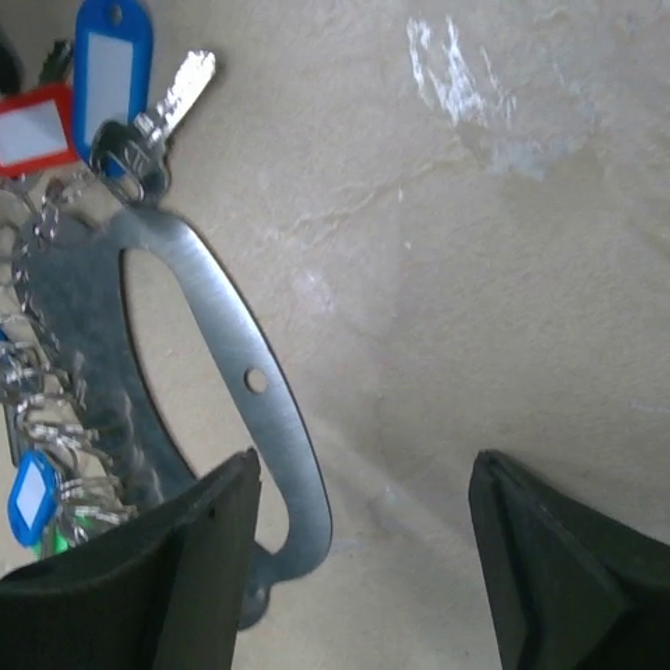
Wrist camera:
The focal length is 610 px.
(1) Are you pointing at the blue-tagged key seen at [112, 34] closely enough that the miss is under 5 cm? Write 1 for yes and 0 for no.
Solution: 0
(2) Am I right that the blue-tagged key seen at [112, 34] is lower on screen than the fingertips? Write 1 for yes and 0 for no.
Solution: 0
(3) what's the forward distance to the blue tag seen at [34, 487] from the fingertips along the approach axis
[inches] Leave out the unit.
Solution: 1.3
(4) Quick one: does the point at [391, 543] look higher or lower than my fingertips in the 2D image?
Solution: lower
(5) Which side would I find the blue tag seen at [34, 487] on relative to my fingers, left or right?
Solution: left
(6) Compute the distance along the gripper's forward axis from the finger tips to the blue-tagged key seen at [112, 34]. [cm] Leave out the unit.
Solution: 9.1
